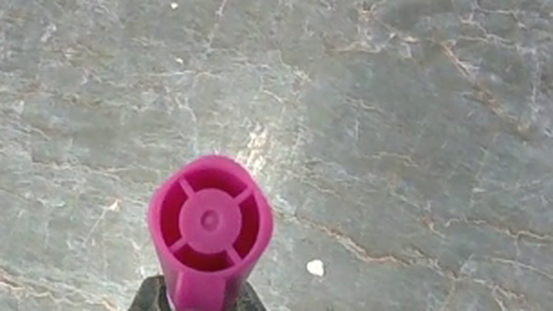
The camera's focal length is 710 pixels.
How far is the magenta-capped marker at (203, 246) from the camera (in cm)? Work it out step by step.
Actual size ≈ 1.3 cm
Opposite edges: (159, 259), (271, 228)
Size in pixels = √((271 − 159)² + (259 − 228)²) = 116 px
Distance from the camera = focal length × actual size ÷ size in pixels = 710 × 1.3 ÷ 116 = 8.0 cm
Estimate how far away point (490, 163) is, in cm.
27.6
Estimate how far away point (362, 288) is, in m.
0.291
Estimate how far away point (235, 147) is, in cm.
31.2
